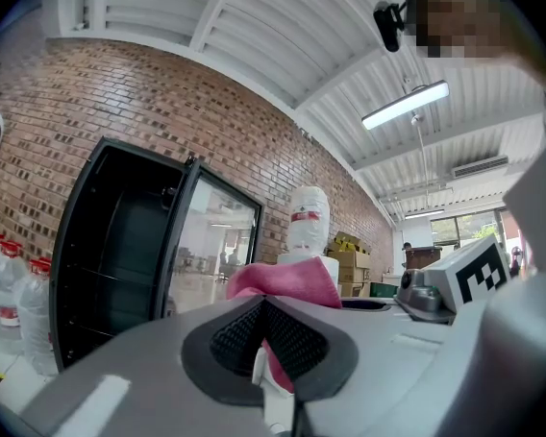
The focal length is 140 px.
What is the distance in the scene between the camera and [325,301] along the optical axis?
0.374 feet

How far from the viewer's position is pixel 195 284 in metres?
0.413

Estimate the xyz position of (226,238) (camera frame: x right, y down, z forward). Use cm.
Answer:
(-18.2, 7.9, 54.5)

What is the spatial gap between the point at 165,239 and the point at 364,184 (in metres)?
3.640

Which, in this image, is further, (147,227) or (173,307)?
(147,227)

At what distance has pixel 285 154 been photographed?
1397 millimetres

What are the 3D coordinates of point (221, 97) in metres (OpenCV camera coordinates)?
(-0.442, -1.098, 1.046)

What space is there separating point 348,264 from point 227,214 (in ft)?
4.078

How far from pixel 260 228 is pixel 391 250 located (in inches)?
214.74

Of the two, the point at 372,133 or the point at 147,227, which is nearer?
the point at 147,227

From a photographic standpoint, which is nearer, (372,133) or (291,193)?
(291,193)

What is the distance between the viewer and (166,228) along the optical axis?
37.1cm

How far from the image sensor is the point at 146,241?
0.558 m

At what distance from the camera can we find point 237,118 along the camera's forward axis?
1113mm

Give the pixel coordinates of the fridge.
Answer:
(114, 258)

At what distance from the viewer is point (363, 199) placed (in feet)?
8.998

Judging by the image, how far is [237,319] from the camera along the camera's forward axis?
0.070m

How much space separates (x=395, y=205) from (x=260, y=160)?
436.2cm

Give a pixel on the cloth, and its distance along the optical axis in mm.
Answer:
(283, 279), 135 mm
